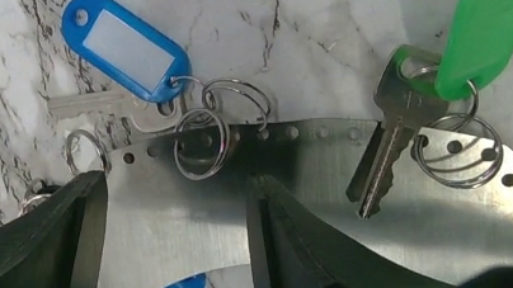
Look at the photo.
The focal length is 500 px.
From the camera's perspective, is 'to the right of the blue-tagged key at (108,36)' a wrong description of where the green tag at (494,9) is?
no

To slide the blue-tagged key at (108,36) away from the green tag at (494,9), which way do I push it, right or left, from the camera's view?
left

